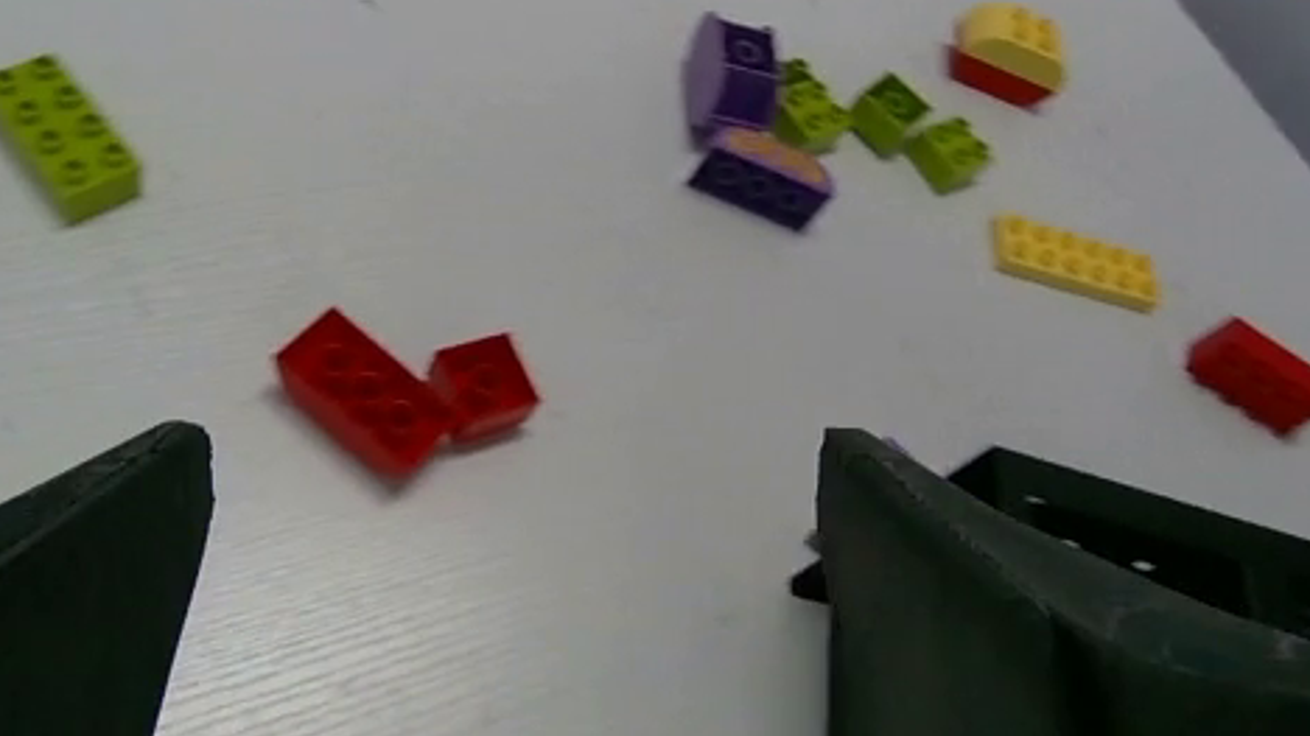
**Question:** Answer true or false: the lime brick at (85, 169) is to the right of the purple brick at (751, 169). Format: JSON
**Answer:** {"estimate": "false"}

**Question:** To approach the purple brick at (751, 169) from the side away from the lime brick at (85, 169), do I come in from the right or left, in the camera view? Format: JSON
**Answer:** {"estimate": "right"}

